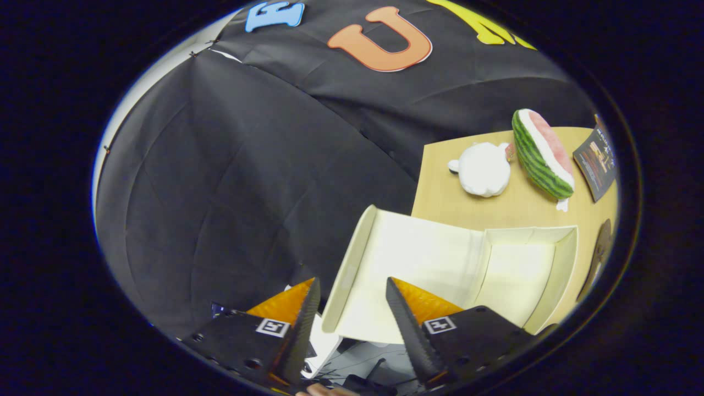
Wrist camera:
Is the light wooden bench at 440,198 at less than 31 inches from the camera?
yes
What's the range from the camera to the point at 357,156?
34 inches
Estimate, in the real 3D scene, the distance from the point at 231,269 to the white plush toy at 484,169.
42 inches
